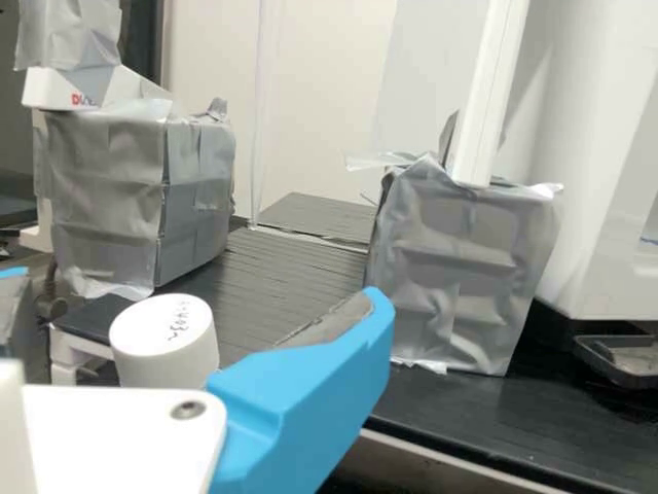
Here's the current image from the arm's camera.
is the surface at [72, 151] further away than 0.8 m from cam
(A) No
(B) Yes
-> (A) No
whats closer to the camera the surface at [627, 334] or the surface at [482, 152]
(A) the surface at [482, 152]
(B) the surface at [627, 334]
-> (A) the surface at [482, 152]
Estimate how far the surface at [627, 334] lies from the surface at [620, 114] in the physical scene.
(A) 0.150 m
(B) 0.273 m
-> (A) 0.150 m
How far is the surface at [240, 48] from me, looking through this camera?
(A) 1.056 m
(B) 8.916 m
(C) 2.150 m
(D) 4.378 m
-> (A) 1.056 m
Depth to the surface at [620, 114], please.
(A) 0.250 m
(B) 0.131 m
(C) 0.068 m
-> (A) 0.250 m
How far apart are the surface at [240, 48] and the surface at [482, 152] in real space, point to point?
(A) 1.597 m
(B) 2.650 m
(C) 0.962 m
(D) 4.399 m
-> (C) 0.962 m
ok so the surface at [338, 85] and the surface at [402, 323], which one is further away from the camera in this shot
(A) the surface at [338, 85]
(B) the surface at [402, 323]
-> (A) the surface at [338, 85]
